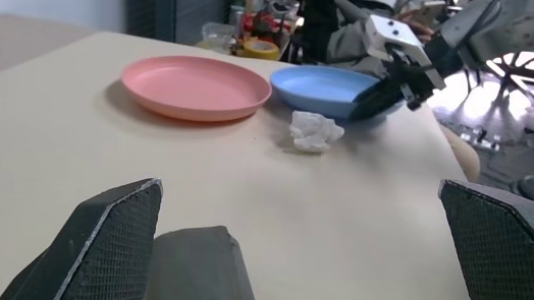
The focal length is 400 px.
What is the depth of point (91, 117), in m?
0.451
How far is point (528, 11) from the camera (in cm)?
38.4
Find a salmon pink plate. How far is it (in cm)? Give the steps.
Position in the image: (185, 88)
Edge pixels: (123, 80), (268, 97)
Size in the image = √((268 − 123)² + (97 − 80)²) = 146 px
True size ≈ 19.1 cm
Distance from the camera = focal length × true size ÷ size in the image = 400 × 19.1 ÷ 146 = 52.3 cm
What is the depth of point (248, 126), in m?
0.491
